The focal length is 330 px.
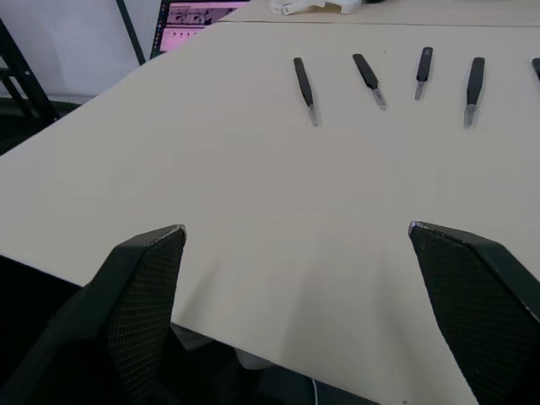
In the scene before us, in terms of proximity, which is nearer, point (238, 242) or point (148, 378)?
point (148, 378)

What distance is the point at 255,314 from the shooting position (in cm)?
13.8

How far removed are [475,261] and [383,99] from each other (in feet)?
0.685

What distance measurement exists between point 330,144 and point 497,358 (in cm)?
16.9

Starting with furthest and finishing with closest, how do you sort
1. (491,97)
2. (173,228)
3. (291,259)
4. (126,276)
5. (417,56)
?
(417,56)
(491,97)
(291,259)
(173,228)
(126,276)

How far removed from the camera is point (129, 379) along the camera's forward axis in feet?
0.210

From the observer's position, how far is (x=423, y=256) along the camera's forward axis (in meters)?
0.093

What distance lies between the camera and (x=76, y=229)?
189 mm

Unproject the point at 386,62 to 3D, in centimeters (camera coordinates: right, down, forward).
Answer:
(10.9, -13.0, 30.6)

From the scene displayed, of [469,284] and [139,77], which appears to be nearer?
[469,284]

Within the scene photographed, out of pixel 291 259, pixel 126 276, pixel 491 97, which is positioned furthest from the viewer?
pixel 491 97

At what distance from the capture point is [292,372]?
0.444ft

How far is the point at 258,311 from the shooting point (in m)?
0.139

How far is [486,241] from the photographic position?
7.4 cm

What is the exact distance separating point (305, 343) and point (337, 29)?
0.381 meters

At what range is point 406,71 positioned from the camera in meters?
0.287

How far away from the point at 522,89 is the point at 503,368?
0.850 ft

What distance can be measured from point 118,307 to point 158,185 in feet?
0.514

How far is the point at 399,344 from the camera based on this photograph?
0.394 feet

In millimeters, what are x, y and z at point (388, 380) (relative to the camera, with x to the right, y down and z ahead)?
(40, 61, 112)

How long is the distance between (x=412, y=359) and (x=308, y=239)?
68 mm

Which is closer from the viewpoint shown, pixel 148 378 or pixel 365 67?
pixel 148 378

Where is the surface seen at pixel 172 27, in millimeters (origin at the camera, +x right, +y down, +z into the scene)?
(-278, -501, 942)
